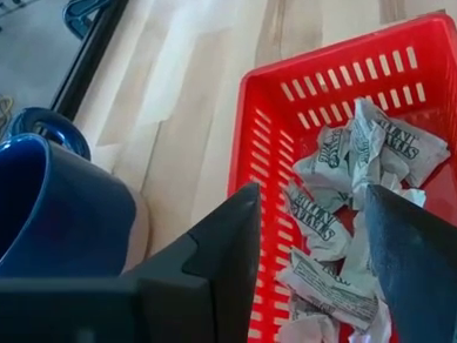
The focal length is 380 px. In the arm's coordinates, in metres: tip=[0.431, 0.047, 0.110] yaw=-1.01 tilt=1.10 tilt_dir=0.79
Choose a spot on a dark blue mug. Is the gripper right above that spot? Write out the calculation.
Dark blue mug: at (39, 217)
Where the gripper would land: (388, 299)
Offset right in the picture ≈ -0.151 m
Offset up in the picture ≈ 0.034 m
Picture right, in the arm's axes = (cos(yaw), sin(yaw)) = (cos(-1.01), sin(-1.01)) = (0.532, -0.847)
Picture up, in the arm's axes = (-sin(yaw), cos(yaw)) = (0.847, 0.532)
Move = offset right × picture right + offset up × picture up = -0.151 × (0.532, -0.847) + 0.034 × (0.847, 0.532) = (-0.052, 0.146) m
Target = tip + move = (0.431, 0.047) + (-0.052, 0.146) = (0.379, 0.193) m
Length of the move = √((-0.052)² + 0.146²) = 0.155 m
Lined up (within 0.02 m)? 0.155 ≥ 0.02, so no
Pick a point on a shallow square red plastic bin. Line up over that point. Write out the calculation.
Shallow square red plastic bin: at (400, 67)
Where the gripper would land: (388, 299)
Offset right in the picture ≈ 0.035 m
Offset up in the picture ≈ 0.102 m
Picture right, in the arm's axes = (cos(yaw), sin(yaw)) = (cos(-1.01), sin(-1.01)) = (0.532, -0.847)
Picture up, in the arm's axes = (-sin(yaw), cos(yaw)) = (0.847, 0.532)
Move = offset right × picture right + offset up × picture up = 0.035 × (0.532, -0.847) + 0.102 × (0.847, 0.532) = (0.105, 0.025) m
Target = tip + move = (0.431, 0.047) + (0.105, 0.025) = (0.536, 0.072) m
Length of the move = √(0.105² + 0.025²) = 0.108 m
Already lined up (within 0.02 m)? 0.108 ≥ 0.02, so no
